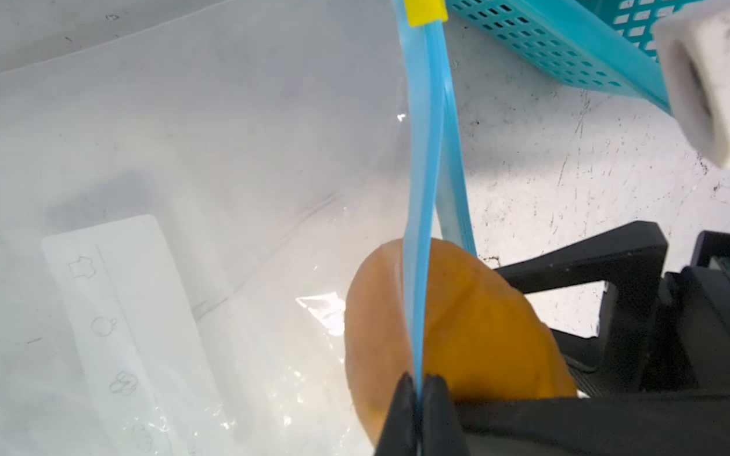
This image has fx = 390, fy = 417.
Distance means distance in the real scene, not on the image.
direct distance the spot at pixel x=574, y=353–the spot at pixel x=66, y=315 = 23 cm
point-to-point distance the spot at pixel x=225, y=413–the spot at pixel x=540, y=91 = 26 cm
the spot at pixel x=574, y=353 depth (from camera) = 15 cm
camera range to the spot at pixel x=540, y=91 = 24 cm
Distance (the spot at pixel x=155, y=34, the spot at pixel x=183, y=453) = 20 cm
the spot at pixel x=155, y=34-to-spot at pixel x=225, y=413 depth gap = 4 cm
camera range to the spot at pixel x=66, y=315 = 21 cm
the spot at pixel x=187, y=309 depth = 22 cm
